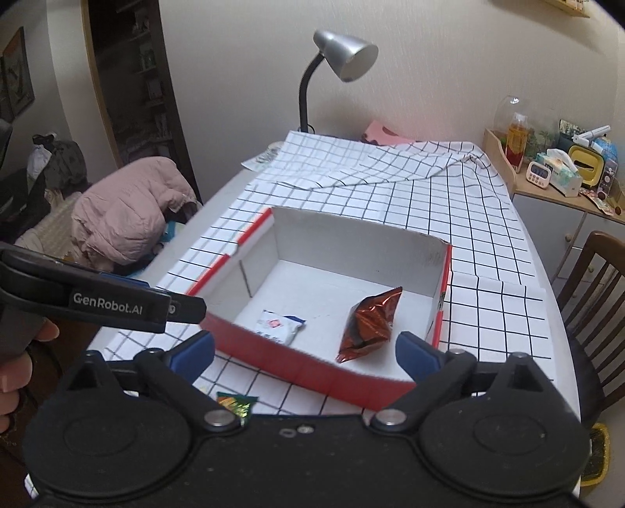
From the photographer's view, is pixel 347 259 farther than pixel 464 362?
Yes

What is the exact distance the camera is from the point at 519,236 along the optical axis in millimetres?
513

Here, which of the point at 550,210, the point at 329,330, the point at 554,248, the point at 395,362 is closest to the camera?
the point at 395,362

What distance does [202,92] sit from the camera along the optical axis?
1.001m

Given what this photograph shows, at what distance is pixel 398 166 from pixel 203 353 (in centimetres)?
77.4

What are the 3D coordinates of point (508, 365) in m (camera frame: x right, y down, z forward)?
(0.064, 0.032, 0.072)

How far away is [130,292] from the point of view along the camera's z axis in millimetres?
111

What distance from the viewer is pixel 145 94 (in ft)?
8.352

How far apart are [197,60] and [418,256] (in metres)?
1.138

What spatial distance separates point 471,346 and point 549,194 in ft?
2.008

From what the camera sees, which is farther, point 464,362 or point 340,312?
point 340,312

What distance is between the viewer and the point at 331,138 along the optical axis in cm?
85.4

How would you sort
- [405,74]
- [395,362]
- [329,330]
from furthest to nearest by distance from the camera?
1. [405,74]
2. [329,330]
3. [395,362]

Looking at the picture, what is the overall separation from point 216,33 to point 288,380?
117.7 centimetres

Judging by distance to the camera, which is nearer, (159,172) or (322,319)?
(322,319)

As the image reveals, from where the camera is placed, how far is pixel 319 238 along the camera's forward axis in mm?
448

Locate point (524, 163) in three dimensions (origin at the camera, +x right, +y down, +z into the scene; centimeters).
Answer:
(67.5, -32.0, 68.0)

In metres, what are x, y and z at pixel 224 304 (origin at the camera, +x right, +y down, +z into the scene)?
(-0.115, 0.053, 0.389)

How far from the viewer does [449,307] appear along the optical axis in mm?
405

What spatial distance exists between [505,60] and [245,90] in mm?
967

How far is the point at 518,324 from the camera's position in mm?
360

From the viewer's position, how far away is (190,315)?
164 millimetres

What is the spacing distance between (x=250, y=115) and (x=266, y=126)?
0.272 ft
